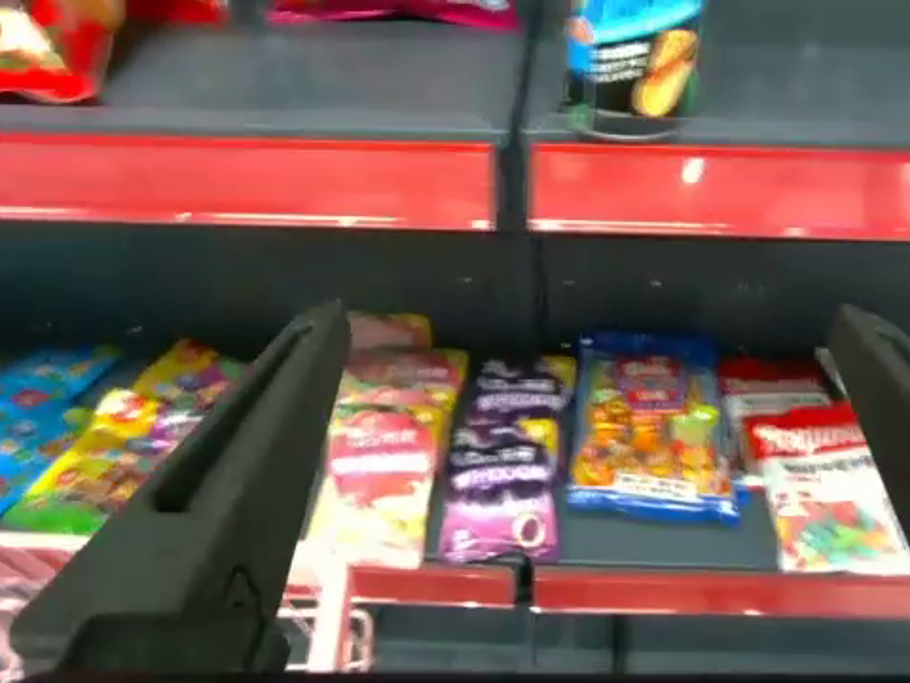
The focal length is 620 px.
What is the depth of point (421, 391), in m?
0.682
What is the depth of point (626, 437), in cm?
63.2
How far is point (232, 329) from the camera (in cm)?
76.3
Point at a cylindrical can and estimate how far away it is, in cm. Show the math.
Location: (630, 36)
Edges: (567, 70), (694, 70)
Apparent span = 694 - 567 = 127 px
Real span ≈ 5.5 cm
Depth = focal length × real span / apparent span = 620 × 5.5 / 127 = 26.9 cm
